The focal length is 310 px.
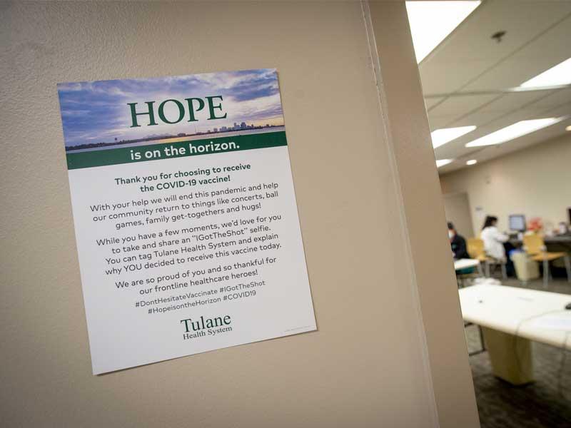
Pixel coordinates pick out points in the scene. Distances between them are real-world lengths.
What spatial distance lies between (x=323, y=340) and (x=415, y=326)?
1.00ft

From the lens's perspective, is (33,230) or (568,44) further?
(568,44)

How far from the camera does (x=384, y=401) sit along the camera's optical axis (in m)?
0.97

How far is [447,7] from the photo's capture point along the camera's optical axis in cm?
198

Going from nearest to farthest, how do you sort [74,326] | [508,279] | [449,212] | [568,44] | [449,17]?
[74,326], [449,17], [568,44], [508,279], [449,212]

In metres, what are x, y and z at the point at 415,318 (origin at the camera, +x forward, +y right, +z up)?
(0.99, 0.42, -0.34)

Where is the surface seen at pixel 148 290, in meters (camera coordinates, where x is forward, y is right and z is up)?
(0.89, -0.40, -0.22)

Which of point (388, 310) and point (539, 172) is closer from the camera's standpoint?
point (388, 310)

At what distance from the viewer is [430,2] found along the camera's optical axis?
1.87 m

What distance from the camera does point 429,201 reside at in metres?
0.99

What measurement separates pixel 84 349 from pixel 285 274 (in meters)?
0.60

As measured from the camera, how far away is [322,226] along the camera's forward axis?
97cm

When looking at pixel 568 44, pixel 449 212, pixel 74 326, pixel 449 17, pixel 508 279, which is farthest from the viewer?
pixel 449 212

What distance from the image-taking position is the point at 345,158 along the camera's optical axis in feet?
3.30

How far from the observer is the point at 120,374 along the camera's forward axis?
86 centimetres

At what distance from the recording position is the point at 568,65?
3350 millimetres

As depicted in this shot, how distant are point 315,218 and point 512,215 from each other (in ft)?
31.2

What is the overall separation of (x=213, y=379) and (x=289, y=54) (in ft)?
3.42

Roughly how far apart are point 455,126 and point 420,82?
186 inches

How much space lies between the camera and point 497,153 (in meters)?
7.96

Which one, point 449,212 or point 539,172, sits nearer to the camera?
point 539,172

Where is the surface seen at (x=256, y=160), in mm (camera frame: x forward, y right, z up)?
(958, -91, 167)

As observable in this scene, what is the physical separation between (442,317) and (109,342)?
100cm
